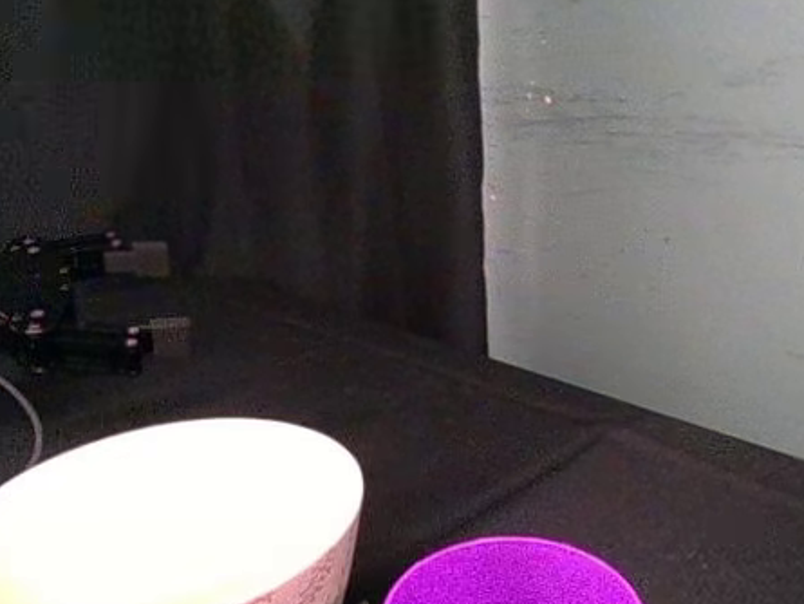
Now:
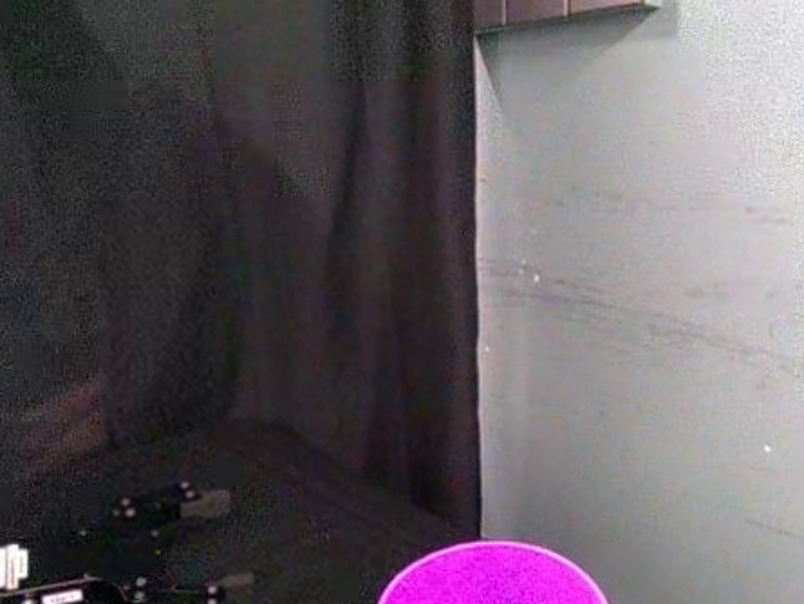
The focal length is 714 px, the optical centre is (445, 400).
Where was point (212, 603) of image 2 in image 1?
[132, 343]
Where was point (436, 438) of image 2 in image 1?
[437, 296]
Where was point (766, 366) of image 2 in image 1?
out of view
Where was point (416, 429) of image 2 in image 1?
[415, 288]
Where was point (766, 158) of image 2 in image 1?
out of view
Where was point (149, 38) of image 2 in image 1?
out of view
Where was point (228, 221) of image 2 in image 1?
[189, 24]
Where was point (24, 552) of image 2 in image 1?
out of view
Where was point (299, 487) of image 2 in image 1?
[276, 321]
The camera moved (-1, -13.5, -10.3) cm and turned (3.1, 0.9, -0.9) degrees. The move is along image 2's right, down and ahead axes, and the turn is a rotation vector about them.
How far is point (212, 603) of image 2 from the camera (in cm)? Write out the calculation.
Match in image 1: (132, 343)
Lens distortion: small
With the camera's turn undone = (132, 343) rotated by (-3.1, -0.9, 0.9) degrees = (120, 376)
Disparity in y = 376 - 603 = -227 px
Pixels from centre = 376 - 400 = -24 px
Depth = (focal length * move down - pixels from centre * move ahead) / disparity = (714 * (-13.5) - (-24) * (-10.3)) / (-227) = (-9639 - 247.2) / (-227) = -9886.2 / (-227) = 43.6 cm
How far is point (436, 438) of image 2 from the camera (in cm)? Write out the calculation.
Match in image 1: (437, 296)
Lens distortion: small
With the camera's turn undone = (437, 296) rotated by (-3.1, -0.9, 0.9) degrees = (427, 335)
Disparity in y = 335 - 438 = -103 px
Pixels from centre = 335 - 400 = -65 px
Depth = (focal length * move down - pixels from centre * move ahead) / disparity = (714 * (-13.5) - (-65) * (-10.3)) / (-103) = (-9639 - 669.5) / (-103) = -10308.5 / (-103) = 100.1 cm
